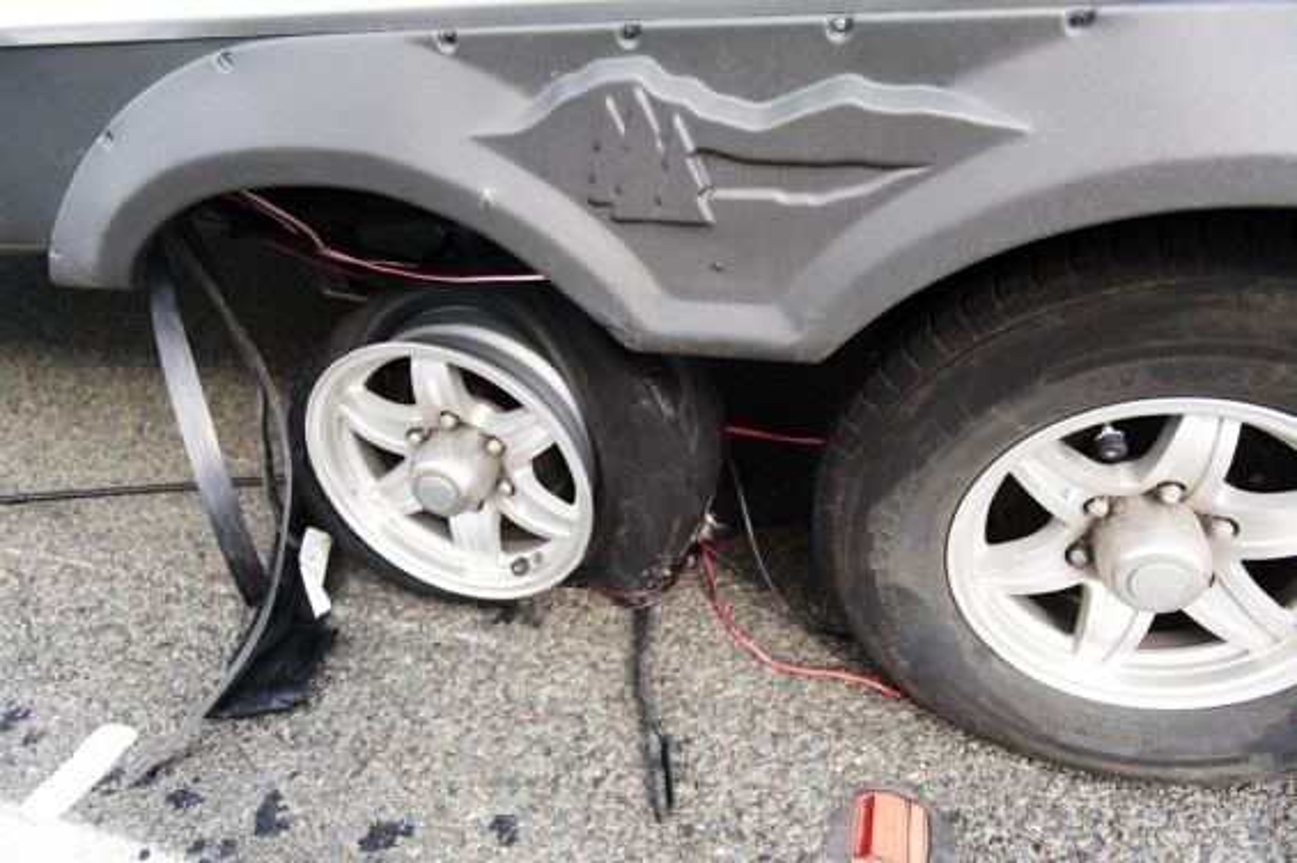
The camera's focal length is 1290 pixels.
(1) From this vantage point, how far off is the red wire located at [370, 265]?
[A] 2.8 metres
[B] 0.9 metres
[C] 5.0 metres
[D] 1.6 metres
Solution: D
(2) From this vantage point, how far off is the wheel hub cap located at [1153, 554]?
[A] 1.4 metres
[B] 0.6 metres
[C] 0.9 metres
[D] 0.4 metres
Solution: A
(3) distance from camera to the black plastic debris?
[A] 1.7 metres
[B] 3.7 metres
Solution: A
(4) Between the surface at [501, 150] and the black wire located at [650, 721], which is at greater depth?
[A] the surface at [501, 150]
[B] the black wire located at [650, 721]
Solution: B
